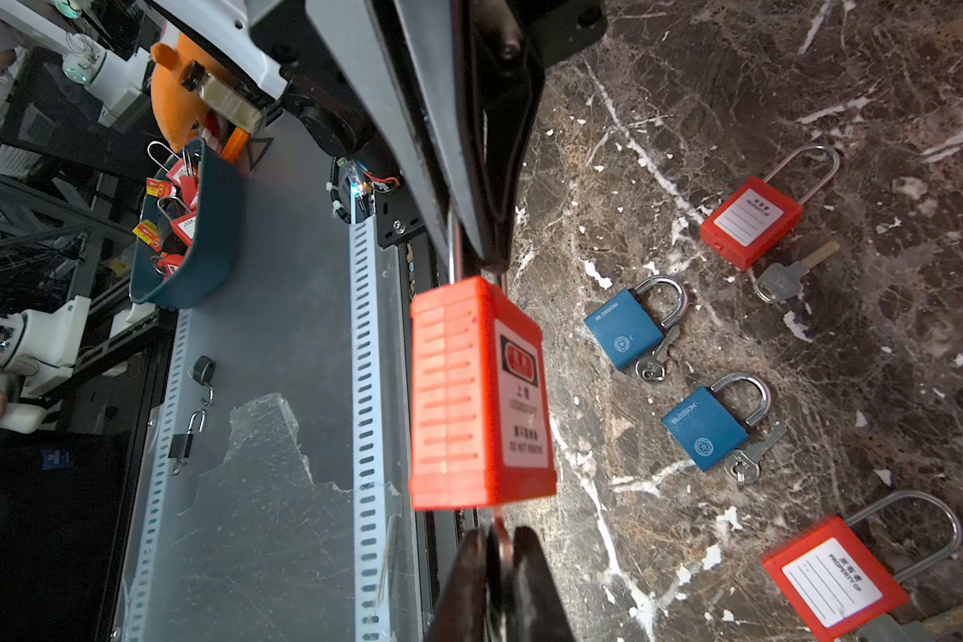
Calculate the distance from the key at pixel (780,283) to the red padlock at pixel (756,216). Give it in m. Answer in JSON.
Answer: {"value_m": 0.043}
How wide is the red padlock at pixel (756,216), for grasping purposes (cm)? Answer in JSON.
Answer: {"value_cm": 4.0}
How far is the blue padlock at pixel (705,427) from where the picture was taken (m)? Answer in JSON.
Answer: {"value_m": 0.247}
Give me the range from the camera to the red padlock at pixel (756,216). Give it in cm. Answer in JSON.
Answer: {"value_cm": 26.1}
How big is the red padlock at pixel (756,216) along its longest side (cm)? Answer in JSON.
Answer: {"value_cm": 10.1}
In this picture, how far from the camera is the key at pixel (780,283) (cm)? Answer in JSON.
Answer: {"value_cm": 25.9}
